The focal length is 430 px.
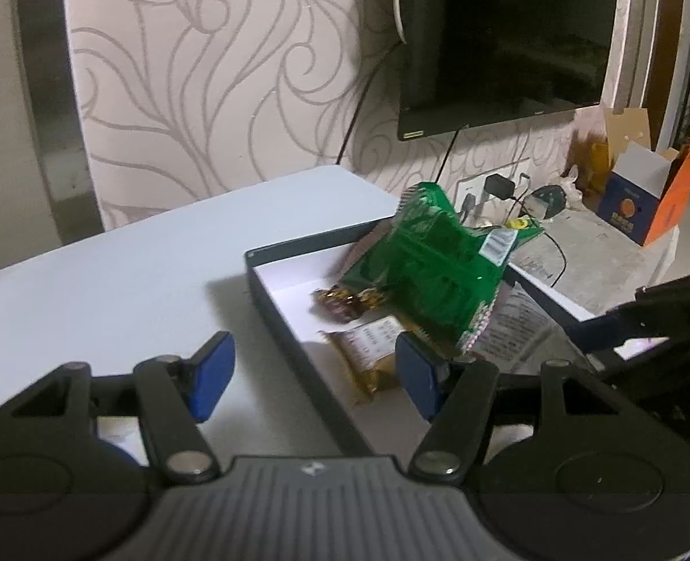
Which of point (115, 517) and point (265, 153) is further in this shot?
point (265, 153)

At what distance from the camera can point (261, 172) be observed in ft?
1.96

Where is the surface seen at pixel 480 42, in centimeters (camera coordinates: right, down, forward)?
(23.9, -39.5, 61.1)

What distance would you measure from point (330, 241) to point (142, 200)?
319 millimetres

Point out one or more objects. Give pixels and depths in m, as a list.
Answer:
- orange-and-blue carton [650, 195]: 1.015 m
- green snack bag [427, 263]: 0.268 m
- small dark brown candy [346, 303]: 0.294 m
- black TV [508, 5]: 0.602 m
- dark-rimmed box [284, 320]: 0.240 m
- tan packet [363, 348]: 0.247 m

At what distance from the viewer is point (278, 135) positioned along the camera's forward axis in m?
0.58

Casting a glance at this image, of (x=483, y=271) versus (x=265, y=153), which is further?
(x=265, y=153)

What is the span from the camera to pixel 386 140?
715 mm

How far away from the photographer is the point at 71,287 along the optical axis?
0.30 m

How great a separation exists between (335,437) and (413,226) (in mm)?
146

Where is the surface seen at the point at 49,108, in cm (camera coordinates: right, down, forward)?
(-29.2, -16.5, 31.9)

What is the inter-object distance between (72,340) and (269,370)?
149 mm

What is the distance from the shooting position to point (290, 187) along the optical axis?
18.33 inches

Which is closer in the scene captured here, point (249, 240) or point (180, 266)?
point (180, 266)

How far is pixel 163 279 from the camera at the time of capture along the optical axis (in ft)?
1.06

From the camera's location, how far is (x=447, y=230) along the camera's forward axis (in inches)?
10.46

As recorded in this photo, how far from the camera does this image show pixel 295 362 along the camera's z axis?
249mm

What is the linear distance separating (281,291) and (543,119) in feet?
3.43
